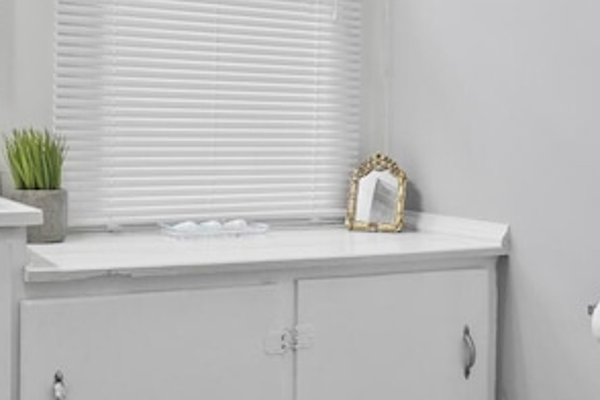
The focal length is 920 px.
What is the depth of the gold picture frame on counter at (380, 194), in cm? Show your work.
Edge pixels: (376, 154), (376, 233)
Physical span ≈ 20.3 cm
Apparent span = 233 - 154 = 79 px
Depth = focal length × physical span / apparent span = 920 × 20.3 / 79 = 236.4 cm
